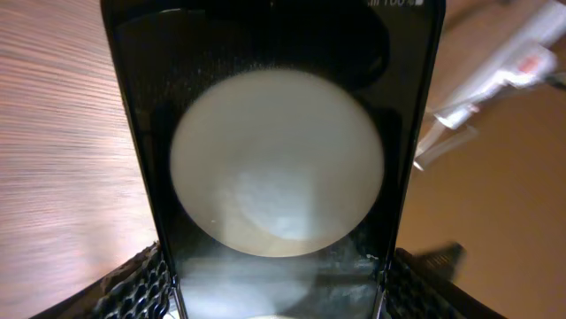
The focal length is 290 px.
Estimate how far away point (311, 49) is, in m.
0.065
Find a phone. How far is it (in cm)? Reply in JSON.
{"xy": [186, 42], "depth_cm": 6.5}
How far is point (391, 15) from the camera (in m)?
0.062
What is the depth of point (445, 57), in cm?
31.1
